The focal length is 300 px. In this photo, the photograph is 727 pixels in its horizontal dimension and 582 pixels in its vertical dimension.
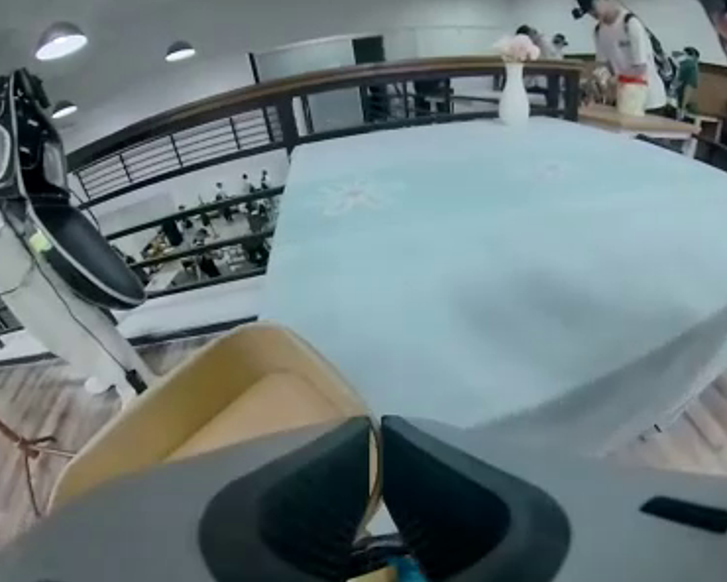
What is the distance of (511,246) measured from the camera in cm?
28.3

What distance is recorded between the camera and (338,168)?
60.1 centimetres

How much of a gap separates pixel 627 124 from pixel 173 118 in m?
1.882

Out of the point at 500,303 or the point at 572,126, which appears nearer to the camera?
the point at 500,303

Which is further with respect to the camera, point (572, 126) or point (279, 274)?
point (572, 126)

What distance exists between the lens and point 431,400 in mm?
170

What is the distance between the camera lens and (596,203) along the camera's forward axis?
33.5cm

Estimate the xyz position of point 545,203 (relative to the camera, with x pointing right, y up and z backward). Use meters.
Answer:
(0.245, 0.116, -0.351)

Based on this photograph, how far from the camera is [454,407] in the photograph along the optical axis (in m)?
0.164

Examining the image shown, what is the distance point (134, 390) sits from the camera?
0.937 m

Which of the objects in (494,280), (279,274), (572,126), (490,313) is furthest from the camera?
(572,126)

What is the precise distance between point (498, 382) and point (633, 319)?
133 mm

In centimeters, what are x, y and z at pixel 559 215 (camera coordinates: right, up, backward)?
(24.3, 9.2, -32.2)

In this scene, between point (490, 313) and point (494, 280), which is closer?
point (490, 313)

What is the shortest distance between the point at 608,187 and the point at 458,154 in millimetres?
310

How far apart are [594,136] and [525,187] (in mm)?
568

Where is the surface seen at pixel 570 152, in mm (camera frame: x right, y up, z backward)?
(463, 306, -540)

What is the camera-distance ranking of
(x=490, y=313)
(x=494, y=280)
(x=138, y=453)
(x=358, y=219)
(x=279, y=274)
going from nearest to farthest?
(x=138, y=453)
(x=490, y=313)
(x=494, y=280)
(x=279, y=274)
(x=358, y=219)

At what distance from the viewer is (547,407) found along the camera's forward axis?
6.15 inches

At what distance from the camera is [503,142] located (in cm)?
63.9

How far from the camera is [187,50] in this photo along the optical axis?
3.601m

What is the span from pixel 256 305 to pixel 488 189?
3.870 ft

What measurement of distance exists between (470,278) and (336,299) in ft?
0.392
